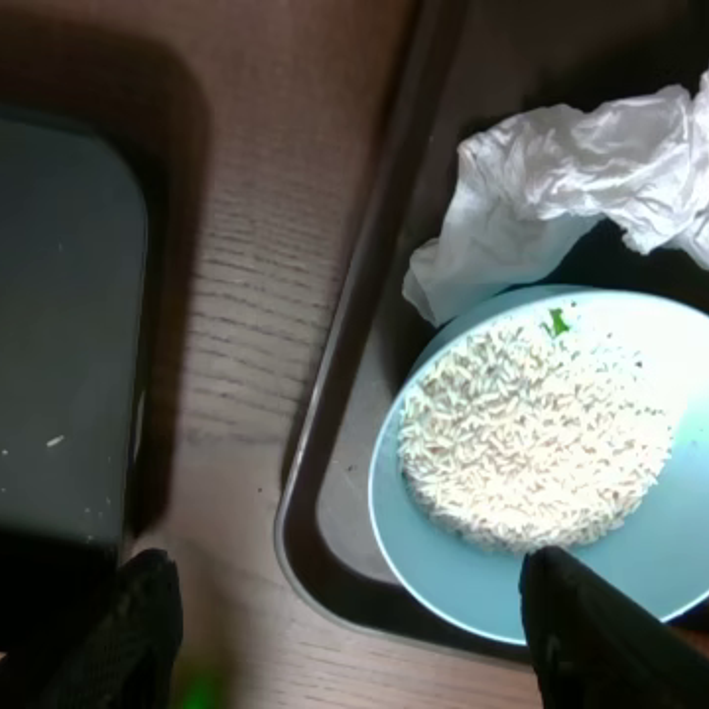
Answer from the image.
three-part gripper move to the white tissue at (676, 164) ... Right: 84 mm; up: 45 mm; forward: 94 mm.
